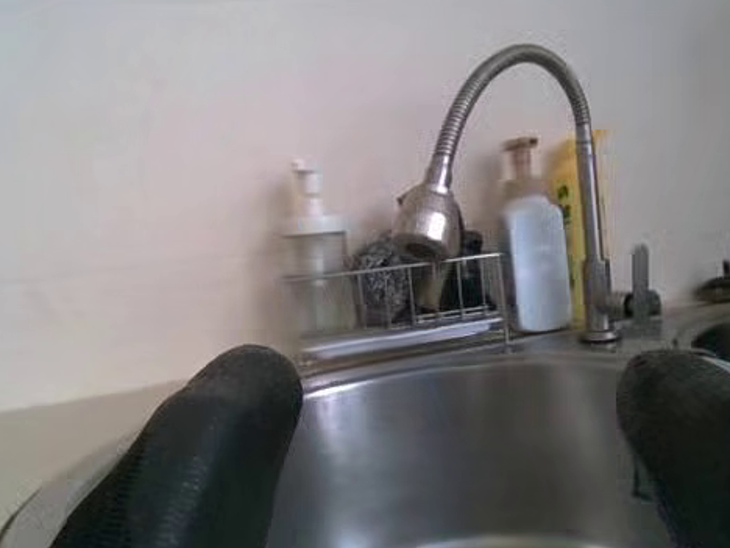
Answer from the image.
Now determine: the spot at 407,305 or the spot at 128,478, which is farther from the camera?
spot at 407,305
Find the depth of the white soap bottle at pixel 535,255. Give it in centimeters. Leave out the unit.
58.4
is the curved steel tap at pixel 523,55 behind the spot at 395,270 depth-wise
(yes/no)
no
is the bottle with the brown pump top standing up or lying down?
it's standing upright.
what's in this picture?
it's a close view of a round metal sink with a flexible tap, some bottles and a wire rack behind it, and two dark gripper fingers in front.
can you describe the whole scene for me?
a shiny steel sink sits against a plain pale wall, with a bendy-necked tap at its back edge. a small wire rack and several bottles stand along the back, including a yellow one behind the tap. two dark gripper fingers reach in from the bottom of the view.
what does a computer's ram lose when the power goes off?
the data stored in it
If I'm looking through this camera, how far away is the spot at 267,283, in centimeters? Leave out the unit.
59.8
